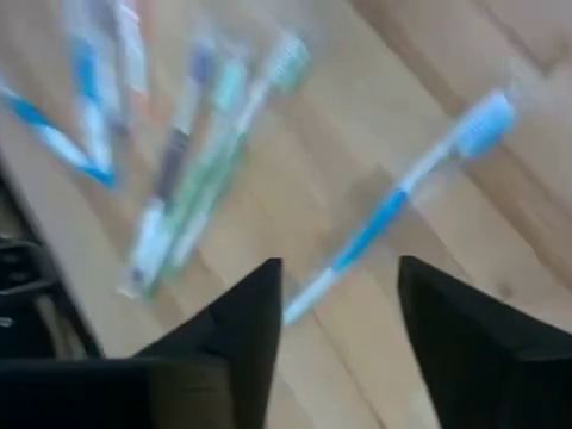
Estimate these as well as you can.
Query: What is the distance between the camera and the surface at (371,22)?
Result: Approximately 21.6 centimeters.
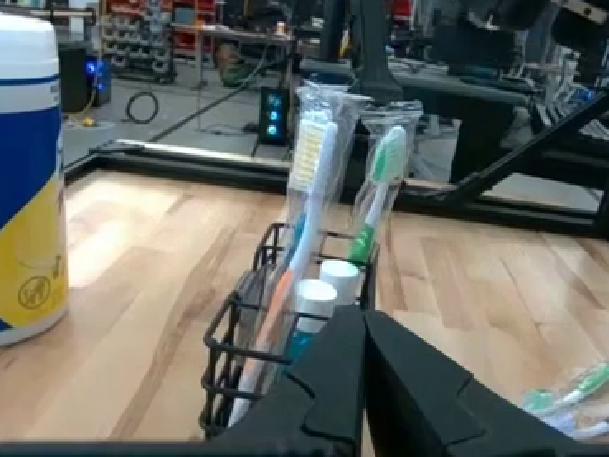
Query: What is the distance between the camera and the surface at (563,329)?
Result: Approximately 47.9 centimeters.
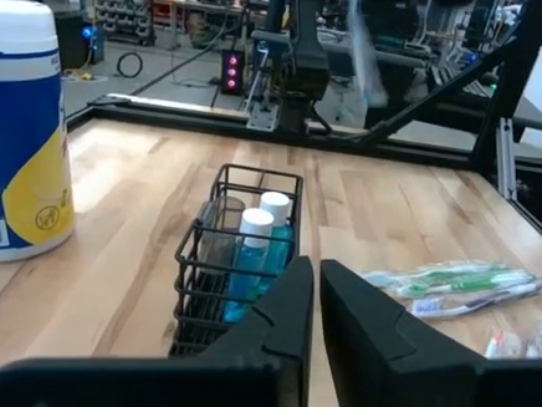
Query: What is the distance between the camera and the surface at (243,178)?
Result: Approximately 58.9 centimeters.
